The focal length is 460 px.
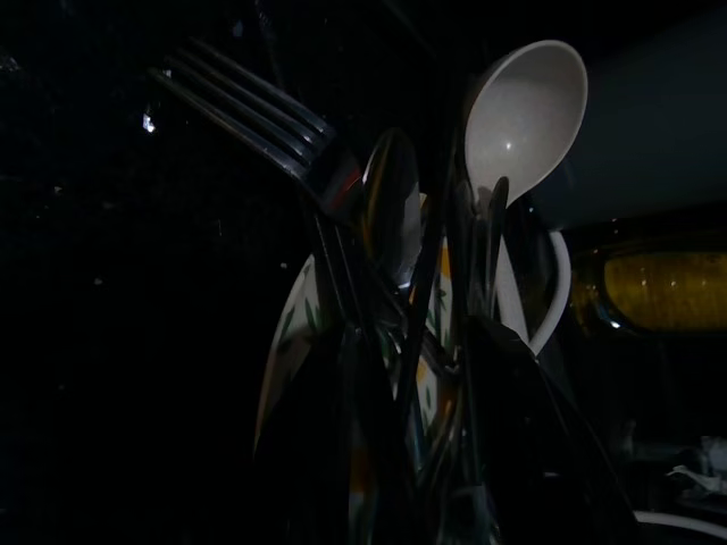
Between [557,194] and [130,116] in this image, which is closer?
[130,116]

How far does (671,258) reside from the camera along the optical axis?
1.196 feet

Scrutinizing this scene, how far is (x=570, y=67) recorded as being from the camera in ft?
0.688

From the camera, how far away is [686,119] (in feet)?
0.823

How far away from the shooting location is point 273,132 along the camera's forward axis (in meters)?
0.113

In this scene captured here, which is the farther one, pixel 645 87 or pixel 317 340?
pixel 645 87

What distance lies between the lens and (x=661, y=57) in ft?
0.858

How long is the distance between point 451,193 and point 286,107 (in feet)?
0.248

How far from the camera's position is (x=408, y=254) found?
0.502 feet

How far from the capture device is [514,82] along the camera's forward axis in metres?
0.216

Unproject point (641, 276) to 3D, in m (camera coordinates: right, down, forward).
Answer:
(0.227, 0.004, 0.379)

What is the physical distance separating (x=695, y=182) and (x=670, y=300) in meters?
0.142

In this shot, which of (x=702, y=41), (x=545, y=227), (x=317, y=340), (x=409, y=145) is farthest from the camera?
(x=545, y=227)

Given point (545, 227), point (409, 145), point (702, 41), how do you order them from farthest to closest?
point (545, 227) → point (702, 41) → point (409, 145)

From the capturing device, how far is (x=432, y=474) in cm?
13.4

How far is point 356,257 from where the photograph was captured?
0.415ft

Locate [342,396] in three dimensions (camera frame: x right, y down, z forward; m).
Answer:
(-0.004, 0.022, 0.082)

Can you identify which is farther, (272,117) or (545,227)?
(545,227)

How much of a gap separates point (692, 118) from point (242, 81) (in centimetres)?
24.7

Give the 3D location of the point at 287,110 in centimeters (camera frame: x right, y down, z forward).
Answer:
(-2.0, -4.1, 11.8)

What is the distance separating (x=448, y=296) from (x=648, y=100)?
0.641 ft

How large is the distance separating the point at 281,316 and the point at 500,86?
0.164 meters

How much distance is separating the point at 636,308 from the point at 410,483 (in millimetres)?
358
